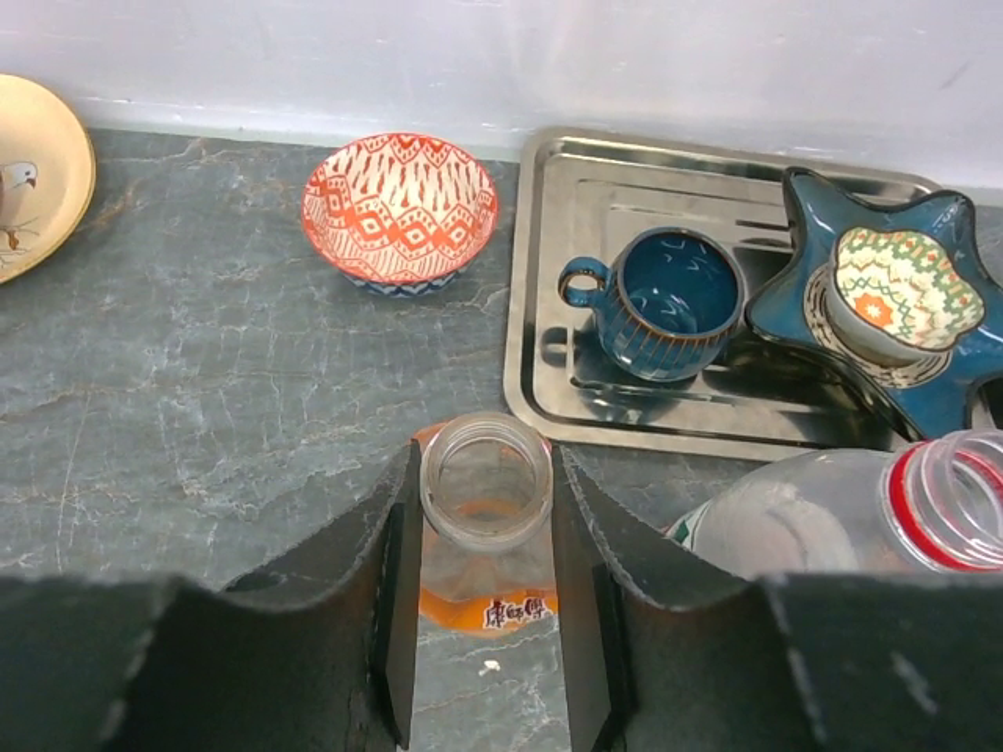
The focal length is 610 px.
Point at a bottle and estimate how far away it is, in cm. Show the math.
Position in the image: (489, 583)
Edges: (481, 412), (489, 636)
Size in pixels = √((489 − 481)² + (636 − 412)²) = 224 px
Real size ≈ 6.8 cm
Distance = focal length × real size ÷ size in pixels = 610 × 6.8 ÷ 224 = 18.5 cm
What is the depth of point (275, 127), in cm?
46.3
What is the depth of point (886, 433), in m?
0.391
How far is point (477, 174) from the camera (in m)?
0.388
